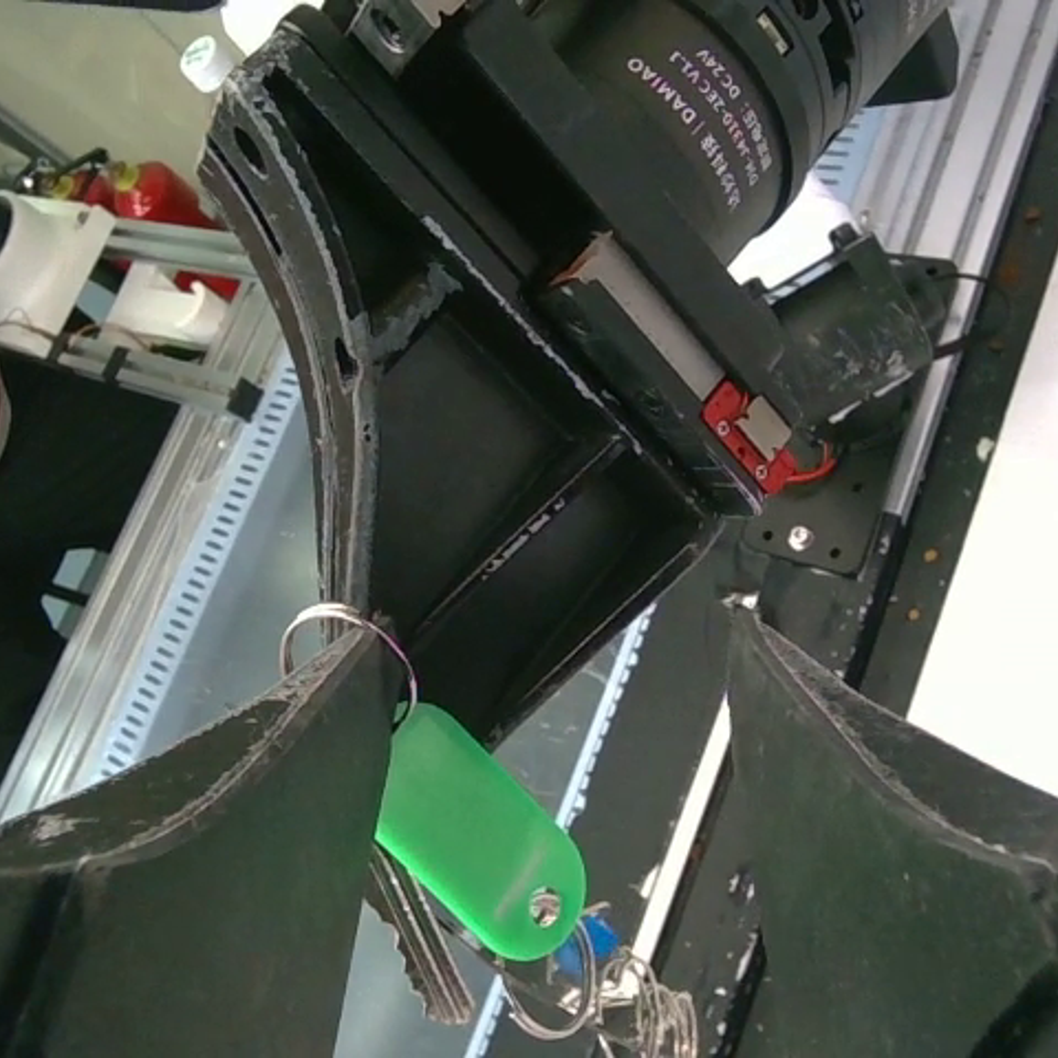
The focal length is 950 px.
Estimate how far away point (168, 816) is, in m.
0.074
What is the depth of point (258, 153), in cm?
13.7
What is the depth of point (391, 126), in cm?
13.1
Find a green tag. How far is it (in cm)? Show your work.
Pixel: (472, 836)
Opposite edges: (428, 887), (524, 789)
Span in pixels = sqrt((524 - 428)^2 + (887 - 789)^2) = 137 px
Actual span ≈ 2.1 cm
Distance = focal length * actual span / span in pixels = 950 * 2.1 / 137 = 14.6 cm
